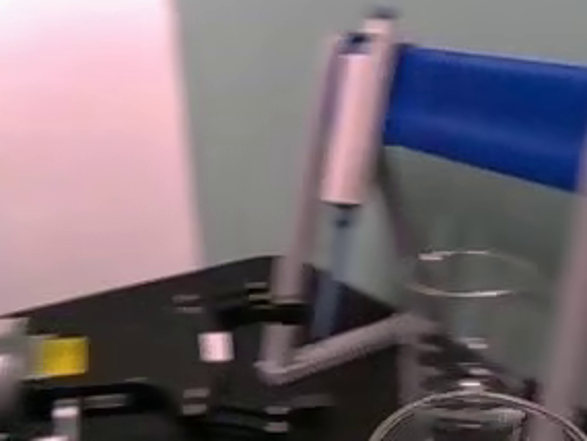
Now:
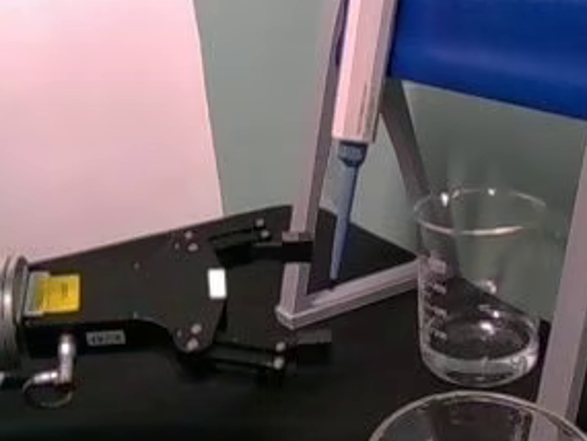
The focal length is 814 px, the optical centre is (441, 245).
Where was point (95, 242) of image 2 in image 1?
[69, 293]
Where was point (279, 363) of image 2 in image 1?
[275, 426]
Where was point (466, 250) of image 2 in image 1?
[452, 311]
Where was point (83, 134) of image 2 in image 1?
[62, 184]
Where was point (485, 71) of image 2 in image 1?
[477, 142]
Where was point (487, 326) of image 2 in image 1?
[474, 383]
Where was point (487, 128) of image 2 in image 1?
[472, 191]
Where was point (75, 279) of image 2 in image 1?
[82, 343]
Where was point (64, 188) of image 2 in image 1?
[41, 237]
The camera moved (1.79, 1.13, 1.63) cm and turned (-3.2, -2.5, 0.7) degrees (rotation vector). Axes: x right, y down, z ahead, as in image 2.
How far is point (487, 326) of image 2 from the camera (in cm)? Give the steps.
In image 1: (474, 383)
Lens distortion: small
With the camera's turn undone = (474, 383) rotated by (3.2, 2.5, -0.7) degrees = (511, 336)
Disparity in x = 511 − 487 = 24 px
Pixels from centre = 511 − 441 = 70 px
Depth = (focal length × move right − pixels from centre × move ahead) ÷ disparity = (814 × 1.79 − 70 × 1.63) ÷ 24 = (1457.06 − 114.1) ÷ 24 = 1342.96 ÷ 24 = 56.0 cm
